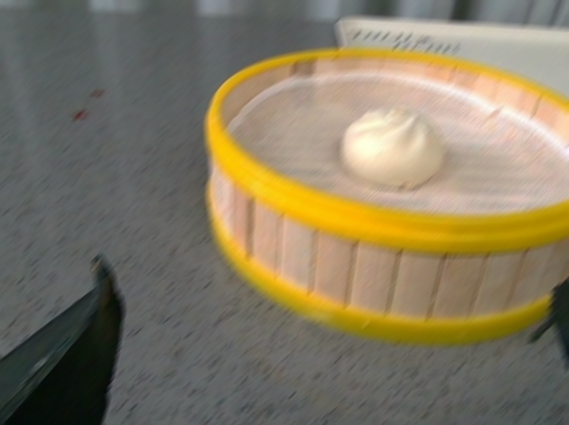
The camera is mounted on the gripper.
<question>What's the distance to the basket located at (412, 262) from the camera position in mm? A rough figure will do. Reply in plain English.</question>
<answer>Estimated at 211 mm.</answer>
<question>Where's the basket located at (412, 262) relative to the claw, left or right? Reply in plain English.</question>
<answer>Right, as far as I can tell.</answer>
